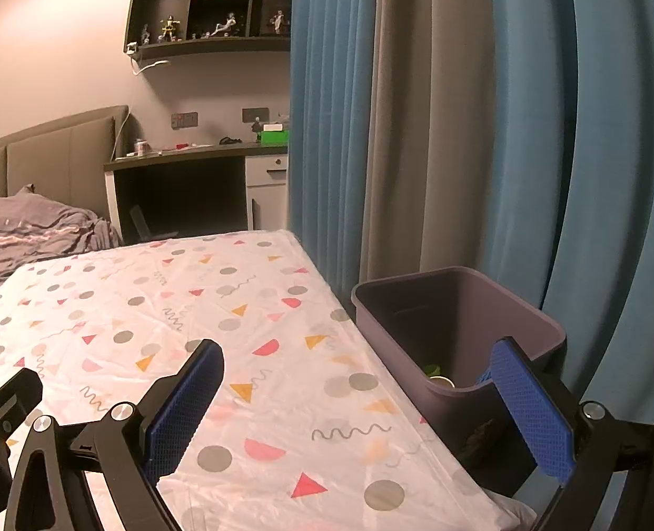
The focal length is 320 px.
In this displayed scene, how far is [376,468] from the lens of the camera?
241 mm

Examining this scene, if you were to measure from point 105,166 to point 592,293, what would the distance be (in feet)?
5.791

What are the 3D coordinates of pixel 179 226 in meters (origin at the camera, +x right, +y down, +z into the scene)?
(-0.867, -0.223, 1.764)

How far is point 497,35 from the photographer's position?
0.373m

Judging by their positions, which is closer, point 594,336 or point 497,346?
point 497,346

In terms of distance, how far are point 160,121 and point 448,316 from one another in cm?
201.7

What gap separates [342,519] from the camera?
19.6 centimetres

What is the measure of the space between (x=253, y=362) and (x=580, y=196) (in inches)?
17.55

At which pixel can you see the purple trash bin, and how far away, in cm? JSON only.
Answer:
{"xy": [526, 325], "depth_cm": 40.8}

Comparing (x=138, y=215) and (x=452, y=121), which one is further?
(x=138, y=215)

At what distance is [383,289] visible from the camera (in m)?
0.478

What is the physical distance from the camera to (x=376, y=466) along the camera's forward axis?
0.242 m

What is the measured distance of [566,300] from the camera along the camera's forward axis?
344 mm

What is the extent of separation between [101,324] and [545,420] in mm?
545

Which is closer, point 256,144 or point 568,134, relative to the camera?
point 568,134

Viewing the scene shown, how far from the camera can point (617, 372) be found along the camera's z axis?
0.247m

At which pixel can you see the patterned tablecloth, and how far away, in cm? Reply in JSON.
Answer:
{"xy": [230, 341], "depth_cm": 40.9}

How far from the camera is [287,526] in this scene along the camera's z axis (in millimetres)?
190

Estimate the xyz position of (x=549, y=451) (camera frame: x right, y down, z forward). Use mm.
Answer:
(55, 48, 58)
